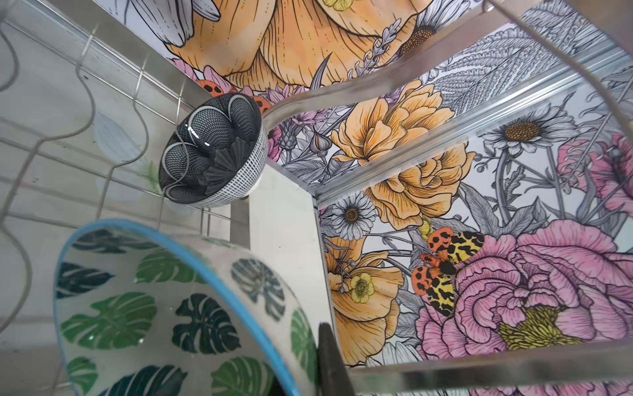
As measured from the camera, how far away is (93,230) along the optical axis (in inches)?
2.76

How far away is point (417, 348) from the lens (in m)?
0.415

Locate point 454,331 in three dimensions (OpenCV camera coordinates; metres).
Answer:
(0.256, 0.201, 0.392)

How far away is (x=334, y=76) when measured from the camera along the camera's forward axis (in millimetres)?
346

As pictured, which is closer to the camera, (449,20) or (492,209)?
(449,20)

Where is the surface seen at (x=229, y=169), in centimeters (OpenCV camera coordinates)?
(-9.0, -4.2, 24.7)

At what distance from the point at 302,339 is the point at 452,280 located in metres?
0.446

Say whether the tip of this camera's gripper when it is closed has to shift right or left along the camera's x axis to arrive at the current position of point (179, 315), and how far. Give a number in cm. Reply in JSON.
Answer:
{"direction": "left", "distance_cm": 6.8}

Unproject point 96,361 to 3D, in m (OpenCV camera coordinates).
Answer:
(-0.098, 0.065, 0.101)

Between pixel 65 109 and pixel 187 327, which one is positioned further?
pixel 65 109

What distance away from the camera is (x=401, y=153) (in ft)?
1.669

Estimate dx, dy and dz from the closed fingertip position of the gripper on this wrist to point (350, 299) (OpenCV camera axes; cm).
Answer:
(9.4, 14.4, 41.7)

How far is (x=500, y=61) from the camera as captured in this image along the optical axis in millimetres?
368

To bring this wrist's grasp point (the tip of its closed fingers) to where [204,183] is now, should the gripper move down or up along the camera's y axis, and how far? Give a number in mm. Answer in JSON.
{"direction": "up", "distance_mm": 76}

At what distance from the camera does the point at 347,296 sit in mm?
517

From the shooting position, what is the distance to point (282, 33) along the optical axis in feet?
0.937

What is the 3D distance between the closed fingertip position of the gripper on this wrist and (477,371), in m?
0.084

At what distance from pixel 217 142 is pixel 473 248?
1.508 ft

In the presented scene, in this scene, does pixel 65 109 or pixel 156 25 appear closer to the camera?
pixel 65 109

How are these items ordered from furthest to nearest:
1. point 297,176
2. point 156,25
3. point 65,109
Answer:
1. point 297,176
2. point 156,25
3. point 65,109

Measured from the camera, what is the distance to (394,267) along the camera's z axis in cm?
47.8

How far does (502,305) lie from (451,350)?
111 mm

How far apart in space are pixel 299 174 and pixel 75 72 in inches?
16.22

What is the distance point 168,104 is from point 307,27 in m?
0.191

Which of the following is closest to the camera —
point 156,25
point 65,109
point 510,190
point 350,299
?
point 65,109

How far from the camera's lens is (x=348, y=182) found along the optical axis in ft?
1.883

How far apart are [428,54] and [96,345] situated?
26.7cm
